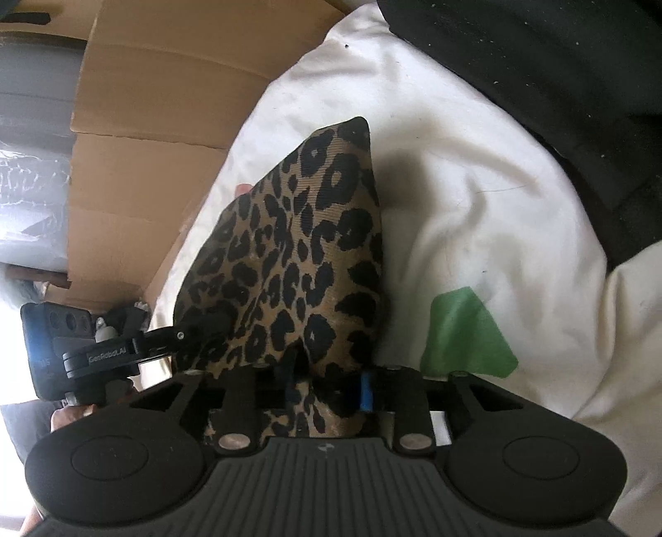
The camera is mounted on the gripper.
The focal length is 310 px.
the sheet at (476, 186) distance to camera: 12 cm
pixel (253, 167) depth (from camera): 29 cm
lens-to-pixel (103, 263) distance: 53 cm
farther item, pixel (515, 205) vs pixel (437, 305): pixel (437, 305)
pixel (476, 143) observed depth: 12 cm
